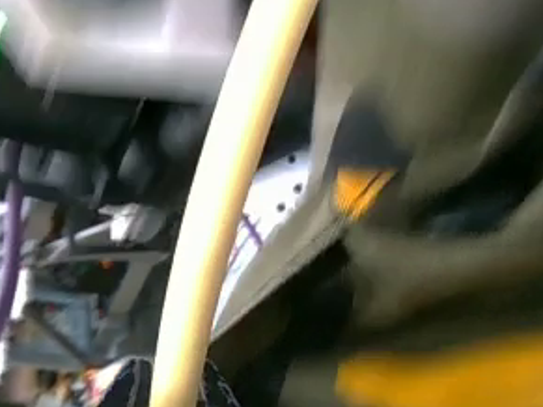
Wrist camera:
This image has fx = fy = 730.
<question>Point to the yellow bar, then give the depth in inches. (Use None if it's out of view.)</question>
<answer>(236, 187), 3.7 inches</answer>
<question>Is the point at (340, 109) in excess of 4 inches from the lens? Yes or no?</question>
<answer>yes</answer>
